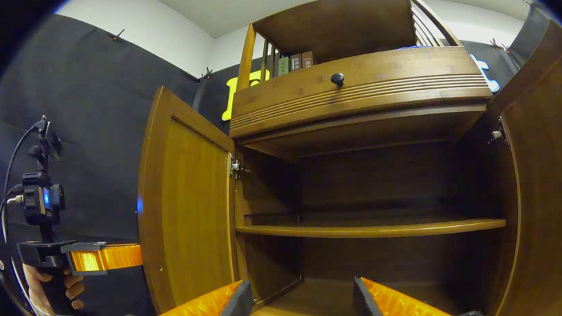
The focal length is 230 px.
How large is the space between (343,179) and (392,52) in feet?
1.62

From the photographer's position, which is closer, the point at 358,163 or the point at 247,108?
the point at 247,108

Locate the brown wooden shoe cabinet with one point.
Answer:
[369, 227]

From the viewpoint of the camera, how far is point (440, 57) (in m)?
0.30

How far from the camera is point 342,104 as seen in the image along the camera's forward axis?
39.2 cm

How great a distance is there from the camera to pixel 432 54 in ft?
1.03

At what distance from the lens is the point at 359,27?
683mm

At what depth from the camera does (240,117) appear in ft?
1.71

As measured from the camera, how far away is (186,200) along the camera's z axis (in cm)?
32.9

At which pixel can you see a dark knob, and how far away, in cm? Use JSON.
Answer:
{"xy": [336, 77], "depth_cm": 39.1}

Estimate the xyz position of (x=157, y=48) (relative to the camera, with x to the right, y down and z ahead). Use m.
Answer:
(-1.108, -1.134, 1.503)

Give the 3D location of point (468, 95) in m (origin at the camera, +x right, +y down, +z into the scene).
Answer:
(0.312, -0.138, 0.262)

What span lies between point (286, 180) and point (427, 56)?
0.58 meters

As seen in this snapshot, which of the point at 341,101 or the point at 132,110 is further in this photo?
the point at 132,110

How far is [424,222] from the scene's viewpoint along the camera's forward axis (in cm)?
33.6

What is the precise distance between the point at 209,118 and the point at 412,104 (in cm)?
107.6

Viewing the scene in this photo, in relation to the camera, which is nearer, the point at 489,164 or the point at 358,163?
the point at 489,164

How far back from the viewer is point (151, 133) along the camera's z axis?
25.4 centimetres

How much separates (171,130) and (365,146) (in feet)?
1.66
